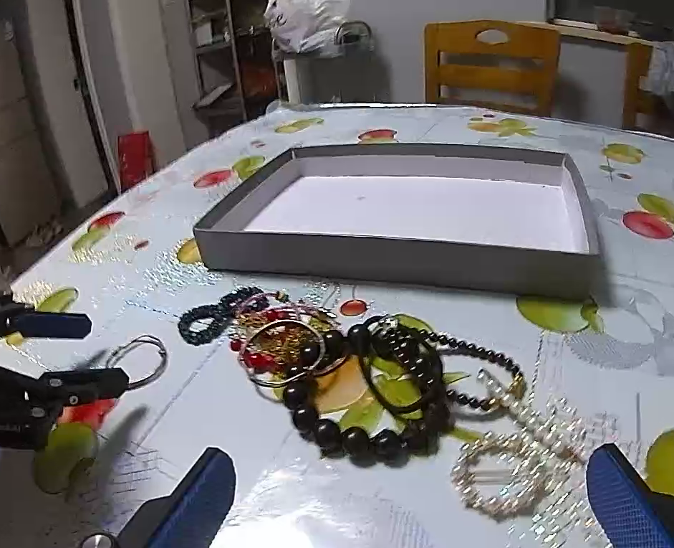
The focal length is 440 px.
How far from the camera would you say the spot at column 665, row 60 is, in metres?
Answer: Roughly 0.821 m.
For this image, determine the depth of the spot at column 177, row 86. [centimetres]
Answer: Around 243.4 cm.
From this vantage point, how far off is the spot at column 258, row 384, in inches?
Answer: Approximately 9.4 in.
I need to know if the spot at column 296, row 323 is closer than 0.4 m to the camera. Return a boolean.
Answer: True
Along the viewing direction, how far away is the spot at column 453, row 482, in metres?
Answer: Approximately 0.170 m.
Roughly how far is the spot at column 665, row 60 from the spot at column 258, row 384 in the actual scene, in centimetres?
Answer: That's roughly 123.3 cm.
